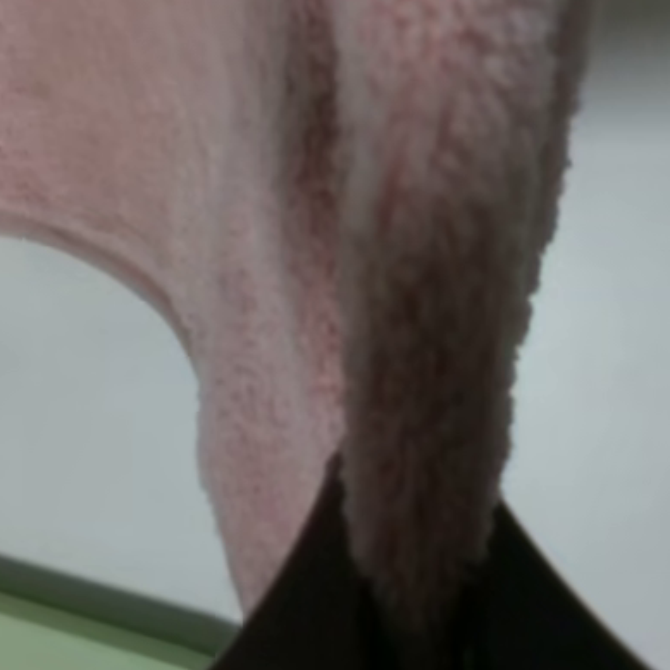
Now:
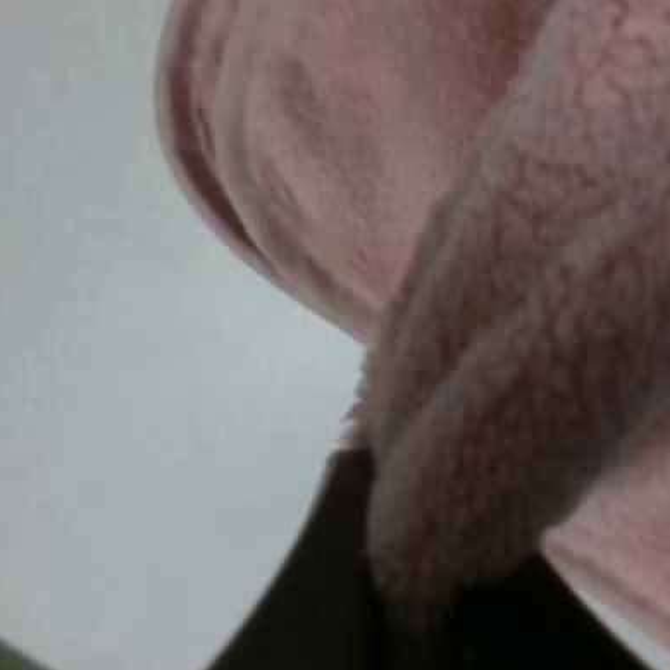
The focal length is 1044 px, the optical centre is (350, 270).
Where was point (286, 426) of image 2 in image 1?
out of view
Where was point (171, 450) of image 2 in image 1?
out of view
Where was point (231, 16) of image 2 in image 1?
out of view
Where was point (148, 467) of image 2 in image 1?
out of view
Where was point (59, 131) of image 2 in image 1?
out of view
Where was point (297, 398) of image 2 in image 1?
out of view
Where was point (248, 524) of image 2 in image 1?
out of view
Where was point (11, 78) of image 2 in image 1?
out of view
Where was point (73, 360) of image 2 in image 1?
out of view
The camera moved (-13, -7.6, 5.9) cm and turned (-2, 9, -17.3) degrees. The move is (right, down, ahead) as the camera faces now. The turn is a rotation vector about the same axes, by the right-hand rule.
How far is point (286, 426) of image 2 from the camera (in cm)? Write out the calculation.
In image 1: out of view, so can't triangulate
Depth by eye ≈ 20.9 cm
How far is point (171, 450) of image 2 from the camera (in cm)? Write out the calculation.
In image 1: out of view, so can't triangulate
Depth by eye ≈ 21.9 cm
